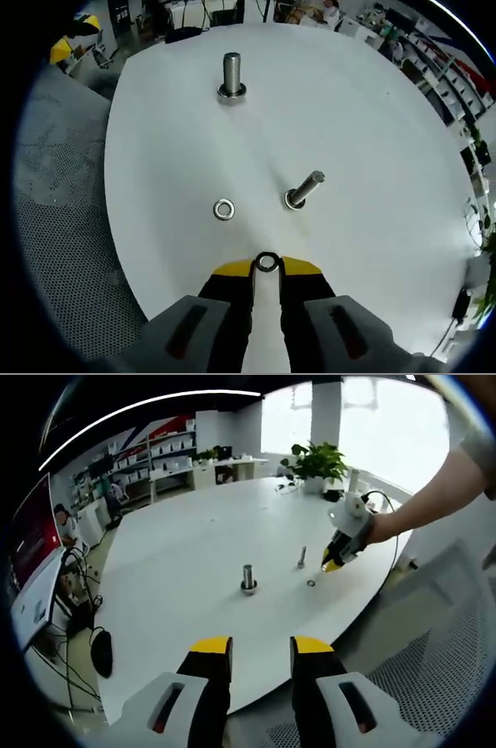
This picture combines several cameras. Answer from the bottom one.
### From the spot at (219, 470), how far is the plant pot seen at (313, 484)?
340.9 centimetres.

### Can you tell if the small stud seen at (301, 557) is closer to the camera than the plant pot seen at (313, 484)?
Yes.

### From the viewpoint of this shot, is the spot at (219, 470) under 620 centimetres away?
Yes.

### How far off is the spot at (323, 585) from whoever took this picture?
37.3 centimetres.

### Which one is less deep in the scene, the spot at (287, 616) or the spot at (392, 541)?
The spot at (287, 616).

